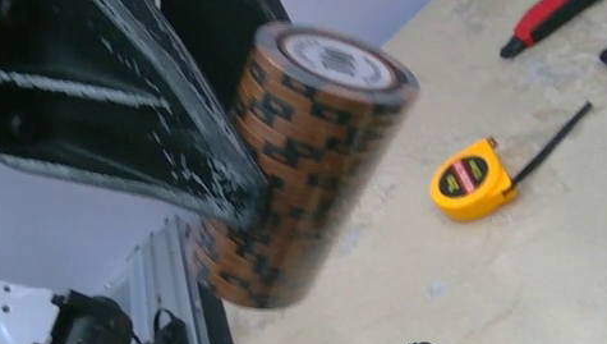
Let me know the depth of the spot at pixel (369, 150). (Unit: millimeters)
About 126 millimeters from the camera.
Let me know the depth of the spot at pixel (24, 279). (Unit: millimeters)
About 726 millimeters from the camera.
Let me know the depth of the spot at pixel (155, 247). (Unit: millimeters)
About 728 millimeters from the camera.
